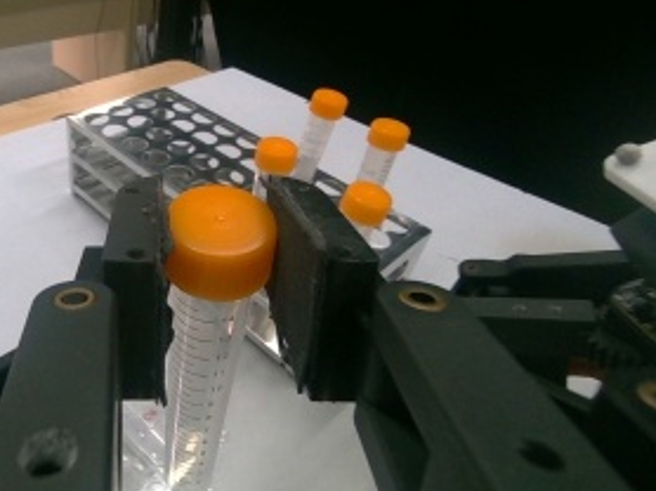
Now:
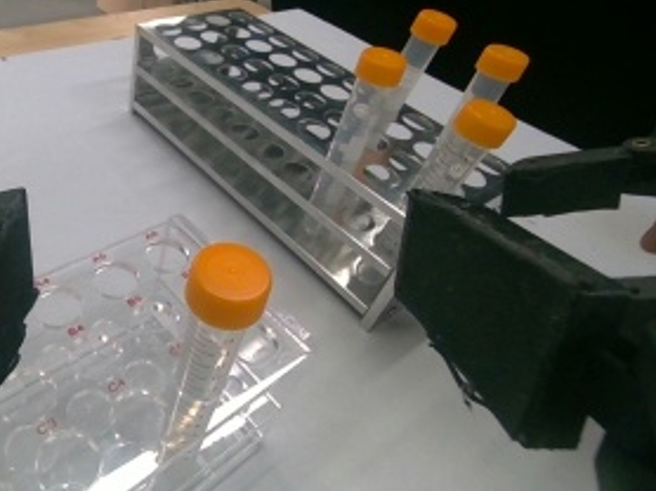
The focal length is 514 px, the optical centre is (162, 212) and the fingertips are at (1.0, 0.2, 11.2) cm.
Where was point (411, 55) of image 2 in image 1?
[310, 133]
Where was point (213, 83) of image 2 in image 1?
[138, 170]
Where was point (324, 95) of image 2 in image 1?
[244, 170]
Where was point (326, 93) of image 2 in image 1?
[245, 168]
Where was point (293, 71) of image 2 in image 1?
[216, 148]
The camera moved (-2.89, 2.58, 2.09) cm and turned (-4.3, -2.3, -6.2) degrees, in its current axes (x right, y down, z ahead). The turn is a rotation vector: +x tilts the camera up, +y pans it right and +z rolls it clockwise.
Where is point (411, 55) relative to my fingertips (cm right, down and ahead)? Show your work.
Same point in image 1: (310, 133)
Lens distortion: small
Without the rotation = (310, 133) rotated by (4.3, 2.3, 6.2) degrees = (345, 110)
Shift in x = 345 − 411 = -66 px
Pixels from centre = 345 − 162 = 183 px
Depth = (focal length × move right − pixels from centre × move ahead) / shift = (514 × (-2.89) − 183 × 2.09) / (-66) = (-1485.46 − 382.47) / (-66) = -1867.93 / (-66) = 28.3 cm
Right of the camera = (x − centre x) × depth / focal length = (411 − 162) × 28.3 / 514 = 13.7 cm
Down from the camera = (y − centre y) × depth / focal length = (55 − 212) × 28.3 / 514 = -8.6 cm
Offset = (right, down, depth) − fingertips = (13.7, -8.6, 28.3) − (1.0, 0.2, 11.2) = (12.7, -8.8, 17.1) cm
If I closed now, would that point be between the fingertips? no
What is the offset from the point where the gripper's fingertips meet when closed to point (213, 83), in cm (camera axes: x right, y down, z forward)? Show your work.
Same point in image 1: (138, 170)
Lens distortion: small
Without the rotation = (138, 170) rotated by (4.3, 2.3, 6.2) degrees = (165, 130)
Shift in x = 165 − 213 = -48 px
Pixels from centre = 165 − 162 = 3 px
Depth = (focal length × move right − pixels from centre × move ahead) / shift = (514 × (-2.89) − 3 × 2.09) / (-48) = (-1485.46 − 6.27) / (-48) = -1491.73 / (-48) = 31.1 cm
Right of the camera = (x − centre x) × depth / focal length = (213 − 162) × 31.1 / 514 = 3.1 cm
Down from the camera = (y − centre y) × depth / focal length = (83 − 212) × 31.1 / 514 = -7.8 cm
Offset = (right, down, depth) − fingertips = (3.1, -7.8, 31.1) − (1.0, 0.2, 11.2) = (2.1, -8.0, 19.9) cm
If I closed now, would that point be between the fingertips? no
